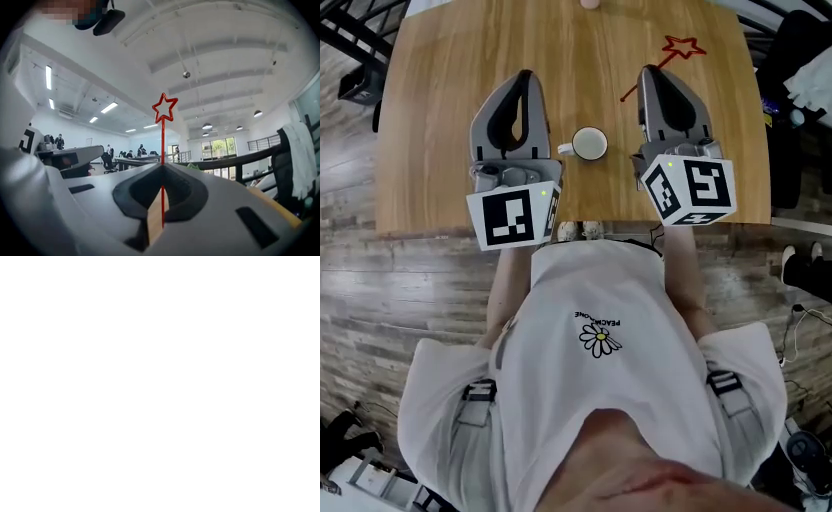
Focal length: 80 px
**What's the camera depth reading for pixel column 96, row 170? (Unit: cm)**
312 cm

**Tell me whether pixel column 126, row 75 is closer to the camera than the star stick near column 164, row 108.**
yep

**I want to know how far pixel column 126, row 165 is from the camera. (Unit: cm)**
105 cm

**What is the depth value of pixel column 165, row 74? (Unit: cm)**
240 cm

